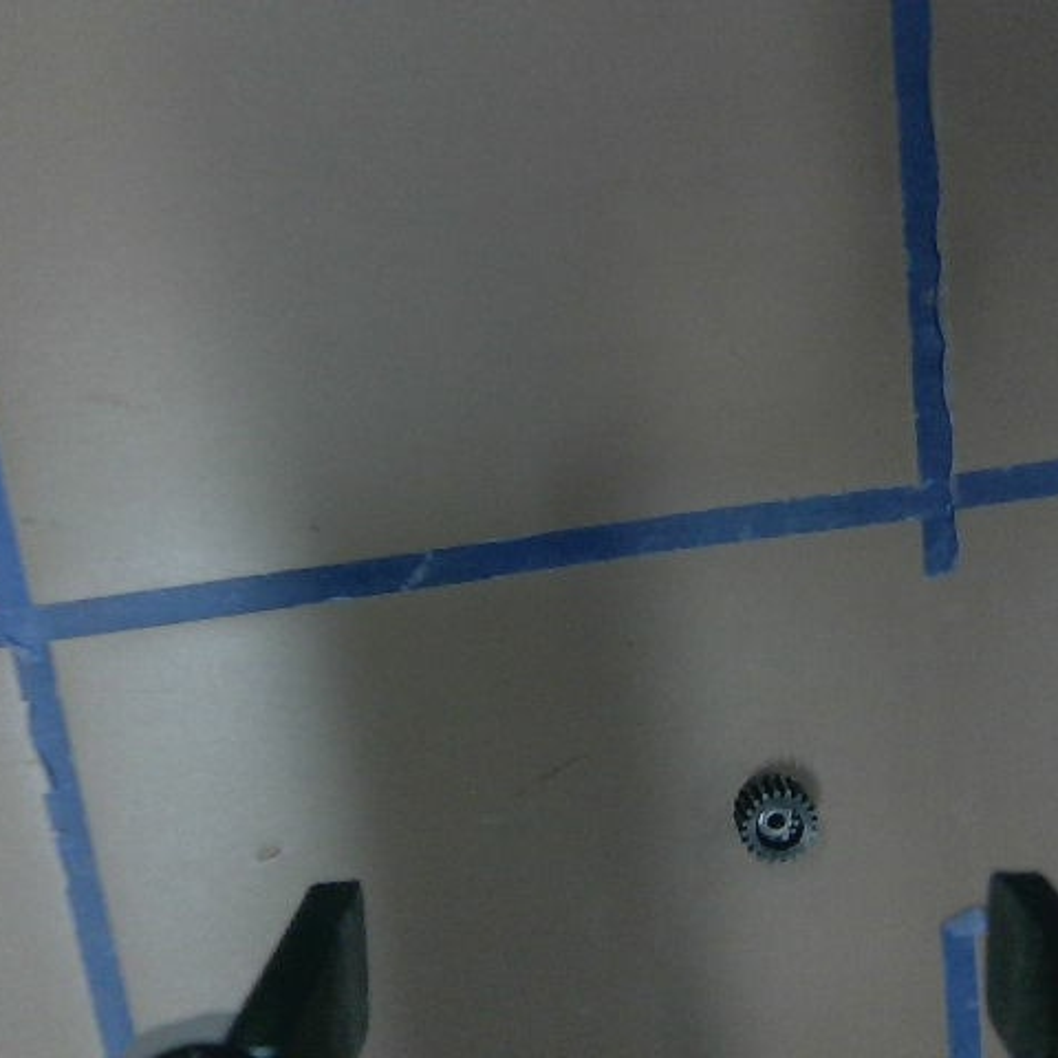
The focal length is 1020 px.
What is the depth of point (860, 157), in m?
0.258
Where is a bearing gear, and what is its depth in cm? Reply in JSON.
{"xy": [776, 816], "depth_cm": 28.7}
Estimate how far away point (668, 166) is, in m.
0.256
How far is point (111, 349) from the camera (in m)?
0.256
